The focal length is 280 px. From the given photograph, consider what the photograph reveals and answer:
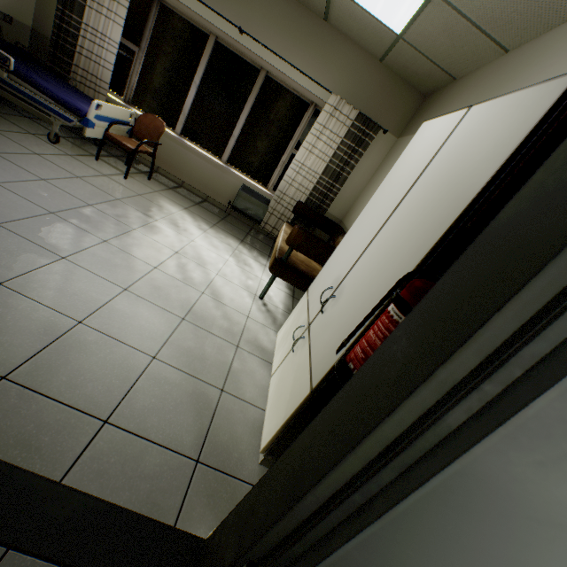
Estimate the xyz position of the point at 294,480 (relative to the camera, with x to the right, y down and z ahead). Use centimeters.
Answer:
(3, 57, 82)

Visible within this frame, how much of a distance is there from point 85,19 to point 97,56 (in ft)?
1.44

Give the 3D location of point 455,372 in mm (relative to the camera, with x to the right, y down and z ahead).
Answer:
(339, 175, 558)

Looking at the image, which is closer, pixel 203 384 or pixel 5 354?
pixel 5 354

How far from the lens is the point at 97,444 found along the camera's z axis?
131cm

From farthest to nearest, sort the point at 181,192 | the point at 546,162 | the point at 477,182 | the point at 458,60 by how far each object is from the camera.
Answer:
1. the point at 181,192
2. the point at 458,60
3. the point at 477,182
4. the point at 546,162

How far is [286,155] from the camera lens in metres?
5.07

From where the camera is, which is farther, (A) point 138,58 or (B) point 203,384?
(A) point 138,58

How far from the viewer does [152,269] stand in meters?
2.65

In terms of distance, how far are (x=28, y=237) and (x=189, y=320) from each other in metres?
1.34

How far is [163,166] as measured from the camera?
5.19m

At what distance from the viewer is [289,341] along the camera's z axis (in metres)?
2.16

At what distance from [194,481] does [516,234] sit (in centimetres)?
163

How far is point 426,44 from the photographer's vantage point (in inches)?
130

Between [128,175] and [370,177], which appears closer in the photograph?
[128,175]

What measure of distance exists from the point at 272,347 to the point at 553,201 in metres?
2.33

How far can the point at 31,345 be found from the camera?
1517 millimetres

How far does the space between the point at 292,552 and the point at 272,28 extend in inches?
229

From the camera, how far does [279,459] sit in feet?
3.19

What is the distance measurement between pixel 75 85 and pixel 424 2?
4.85 meters

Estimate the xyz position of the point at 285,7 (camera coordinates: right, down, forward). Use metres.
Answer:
(0.03, -4.09, 4.20)

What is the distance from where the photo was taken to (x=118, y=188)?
374cm

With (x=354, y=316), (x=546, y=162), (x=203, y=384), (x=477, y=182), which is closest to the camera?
(x=546, y=162)
